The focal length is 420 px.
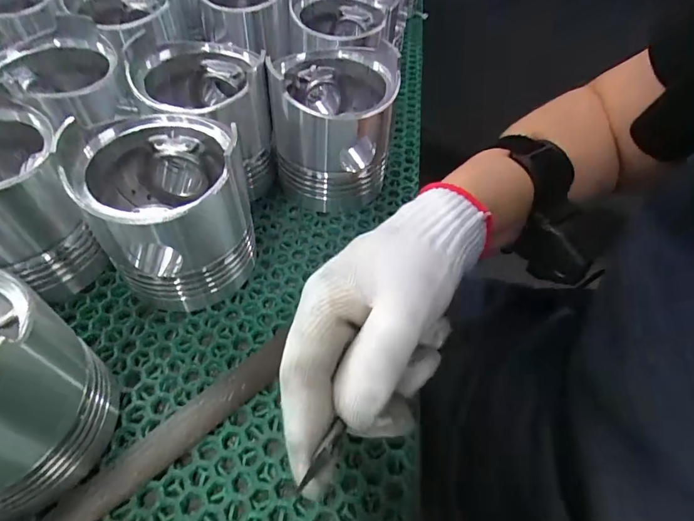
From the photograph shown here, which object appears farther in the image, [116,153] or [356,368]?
[116,153]

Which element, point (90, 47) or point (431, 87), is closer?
point (90, 47)

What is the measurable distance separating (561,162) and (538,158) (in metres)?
0.015

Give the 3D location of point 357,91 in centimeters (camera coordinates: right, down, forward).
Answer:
(0.7, -12.1, 30.2)

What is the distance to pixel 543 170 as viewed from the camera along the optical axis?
26.2 cm

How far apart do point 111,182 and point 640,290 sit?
0.938 feet

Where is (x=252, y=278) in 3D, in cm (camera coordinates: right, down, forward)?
(-6.2, 1.2, 27.5)

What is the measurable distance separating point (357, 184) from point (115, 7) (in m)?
0.252

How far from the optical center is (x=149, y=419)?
0.218m

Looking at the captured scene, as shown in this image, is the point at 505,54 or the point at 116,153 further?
the point at 505,54

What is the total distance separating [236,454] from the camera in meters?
0.211

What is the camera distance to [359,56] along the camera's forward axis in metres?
0.294

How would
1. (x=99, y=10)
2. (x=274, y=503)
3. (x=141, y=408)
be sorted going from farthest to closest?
(x=99, y=10) → (x=141, y=408) → (x=274, y=503)

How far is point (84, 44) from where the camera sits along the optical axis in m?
0.279

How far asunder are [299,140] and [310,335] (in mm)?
145

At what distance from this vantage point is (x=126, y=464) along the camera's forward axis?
7.93 inches

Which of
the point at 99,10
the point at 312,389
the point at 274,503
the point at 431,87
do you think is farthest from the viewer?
the point at 431,87

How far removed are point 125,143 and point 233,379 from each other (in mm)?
146

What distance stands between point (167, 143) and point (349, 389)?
0.577 ft

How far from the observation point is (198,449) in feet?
0.696

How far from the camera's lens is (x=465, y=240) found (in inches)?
8.44

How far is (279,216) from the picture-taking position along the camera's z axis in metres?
0.312

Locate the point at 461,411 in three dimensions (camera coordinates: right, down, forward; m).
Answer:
(0.098, 0.128, 0.357)
